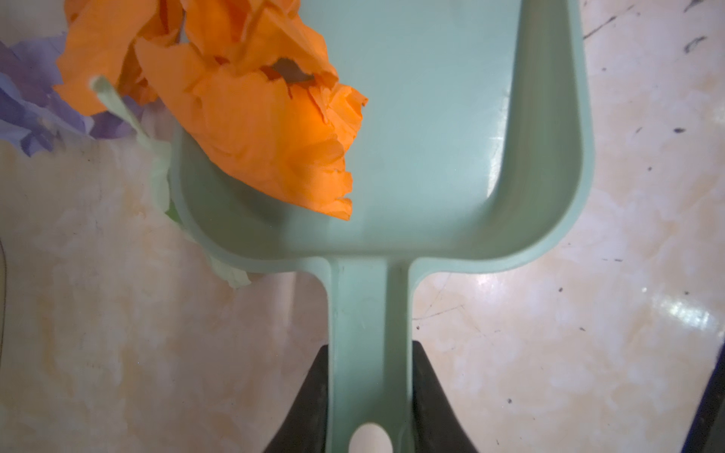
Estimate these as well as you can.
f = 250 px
Q: Break down the path from the hand to the teal dustpan near x=431, y=157 into its three gripper-frame parts.
(1) 3.1 cm right, 6.0 cm up, 4.9 cm forward
(2) 3.1 cm right, 6.0 cm down, 4.9 cm forward
(3) 3.1 cm left, 6.0 cm up, 4.9 cm forward
(4) 3.1 cm left, 6.0 cm down, 4.9 cm forward
A: 1
